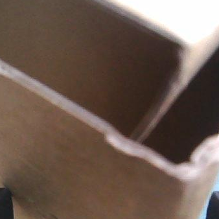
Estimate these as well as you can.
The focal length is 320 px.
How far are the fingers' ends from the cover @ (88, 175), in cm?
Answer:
4.9 centimetres
